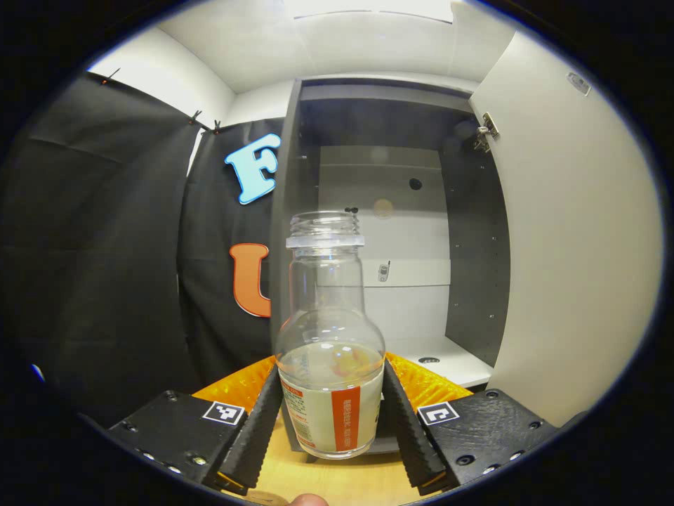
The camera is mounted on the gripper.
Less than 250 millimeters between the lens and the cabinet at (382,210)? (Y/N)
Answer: N
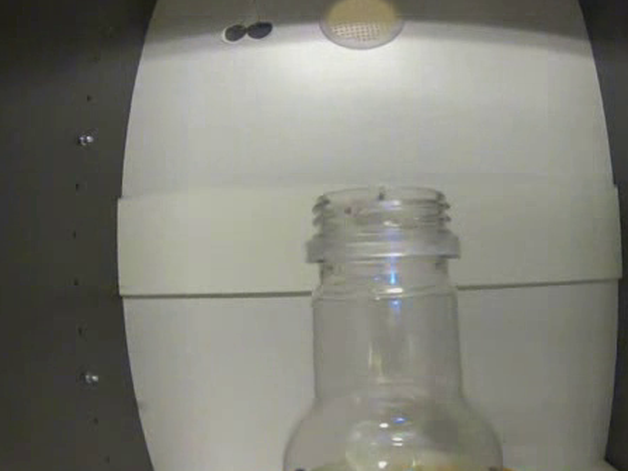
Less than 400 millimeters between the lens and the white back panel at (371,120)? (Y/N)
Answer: Y
